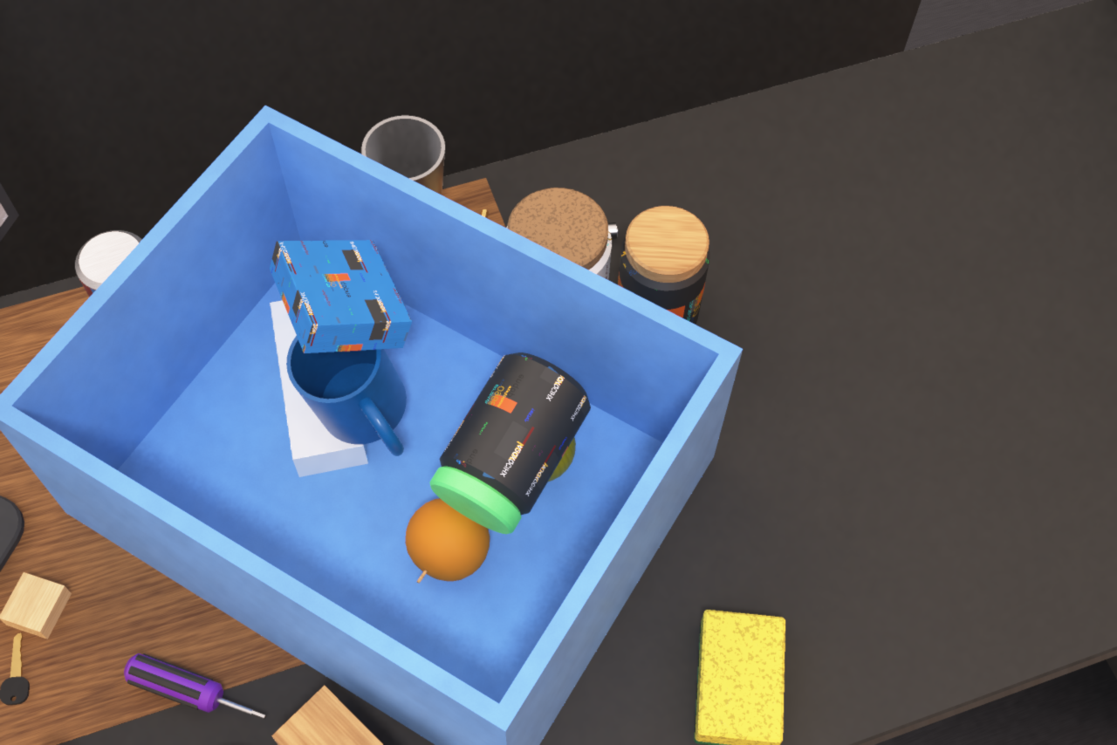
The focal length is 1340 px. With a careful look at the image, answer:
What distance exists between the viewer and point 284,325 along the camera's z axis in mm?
1063

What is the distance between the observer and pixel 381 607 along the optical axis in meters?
0.987

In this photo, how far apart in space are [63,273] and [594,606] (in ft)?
3.146

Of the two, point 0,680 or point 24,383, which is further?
point 0,680

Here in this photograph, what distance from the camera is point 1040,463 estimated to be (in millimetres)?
1054

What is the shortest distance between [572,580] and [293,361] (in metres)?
0.260

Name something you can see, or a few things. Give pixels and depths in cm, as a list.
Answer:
- sponge (740, 680): 93.9 cm
- mug (358, 406): 94.8 cm

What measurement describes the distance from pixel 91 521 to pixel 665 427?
0.434 m

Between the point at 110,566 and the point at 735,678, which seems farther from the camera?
the point at 110,566

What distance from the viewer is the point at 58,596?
973mm

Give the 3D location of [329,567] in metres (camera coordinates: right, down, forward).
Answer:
(-0.171, 0.146, 1.001)

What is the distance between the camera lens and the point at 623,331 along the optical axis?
948mm

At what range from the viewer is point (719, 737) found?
0.924 m

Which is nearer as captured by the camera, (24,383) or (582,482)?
(24,383)

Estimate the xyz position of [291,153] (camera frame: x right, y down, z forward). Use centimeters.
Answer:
(-20.1, -16.5, 101.0)

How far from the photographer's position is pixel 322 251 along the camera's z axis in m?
0.950

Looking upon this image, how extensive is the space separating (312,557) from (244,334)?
0.207 m

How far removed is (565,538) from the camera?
1015mm
